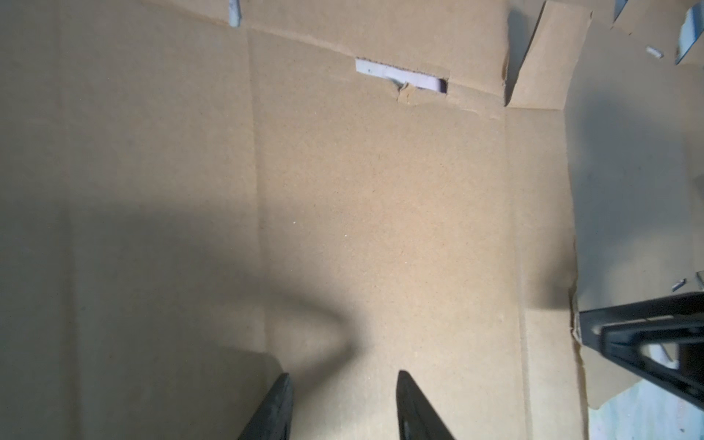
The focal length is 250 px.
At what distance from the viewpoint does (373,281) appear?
0.119 metres

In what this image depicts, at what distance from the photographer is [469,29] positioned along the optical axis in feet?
0.512

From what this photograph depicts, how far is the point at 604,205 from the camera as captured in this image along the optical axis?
22.0cm

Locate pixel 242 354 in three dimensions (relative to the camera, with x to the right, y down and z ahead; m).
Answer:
(-0.038, 0.040, 0.093)

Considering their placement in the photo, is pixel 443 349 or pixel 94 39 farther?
pixel 443 349

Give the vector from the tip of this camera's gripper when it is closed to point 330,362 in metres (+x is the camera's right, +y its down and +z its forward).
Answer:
(-0.004, -0.001, 0.014)

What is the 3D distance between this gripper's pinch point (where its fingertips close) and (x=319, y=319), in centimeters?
2.4

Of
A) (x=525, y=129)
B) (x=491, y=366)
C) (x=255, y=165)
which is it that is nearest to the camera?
(x=255, y=165)

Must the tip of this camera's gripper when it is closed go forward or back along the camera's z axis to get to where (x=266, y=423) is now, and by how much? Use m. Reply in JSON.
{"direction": "back", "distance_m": 0.025}

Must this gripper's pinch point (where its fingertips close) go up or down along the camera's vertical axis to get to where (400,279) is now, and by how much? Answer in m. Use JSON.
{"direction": "up", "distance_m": 0.032}

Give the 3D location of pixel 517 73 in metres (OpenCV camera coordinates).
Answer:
(0.124, -0.110, 0.175)

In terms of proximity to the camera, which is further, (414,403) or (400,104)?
(400,104)

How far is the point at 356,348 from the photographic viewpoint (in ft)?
0.374

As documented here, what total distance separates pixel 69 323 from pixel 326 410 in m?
0.094

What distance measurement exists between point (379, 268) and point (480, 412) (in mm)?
108

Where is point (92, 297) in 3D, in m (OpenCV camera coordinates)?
(-0.077, 0.016, 0.076)

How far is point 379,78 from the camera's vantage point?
0.126 m

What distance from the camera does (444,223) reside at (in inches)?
5.49

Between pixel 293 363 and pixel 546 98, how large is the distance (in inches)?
9.11

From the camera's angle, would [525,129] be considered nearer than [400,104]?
No

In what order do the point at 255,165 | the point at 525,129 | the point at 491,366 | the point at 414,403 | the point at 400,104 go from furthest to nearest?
the point at 525,129 > the point at 491,366 > the point at 400,104 > the point at 255,165 > the point at 414,403

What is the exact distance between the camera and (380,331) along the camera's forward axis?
0.119 meters

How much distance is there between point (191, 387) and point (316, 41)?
14.1 centimetres

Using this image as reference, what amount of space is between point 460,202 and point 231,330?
0.134m

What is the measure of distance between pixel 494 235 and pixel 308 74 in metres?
0.138

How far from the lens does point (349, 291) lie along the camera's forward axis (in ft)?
0.372

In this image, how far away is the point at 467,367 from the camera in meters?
0.143
